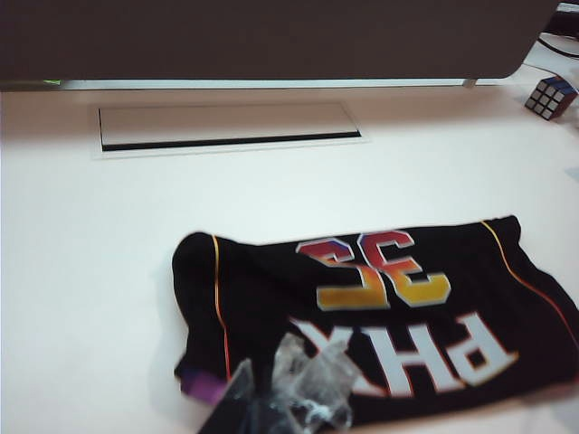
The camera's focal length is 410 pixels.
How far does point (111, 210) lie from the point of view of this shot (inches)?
17.9
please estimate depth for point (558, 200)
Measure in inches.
25.0
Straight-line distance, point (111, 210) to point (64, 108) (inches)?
7.8
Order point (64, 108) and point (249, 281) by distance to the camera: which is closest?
point (249, 281)
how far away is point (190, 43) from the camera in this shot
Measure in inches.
22.7
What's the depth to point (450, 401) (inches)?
14.6
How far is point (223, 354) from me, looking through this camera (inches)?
12.8
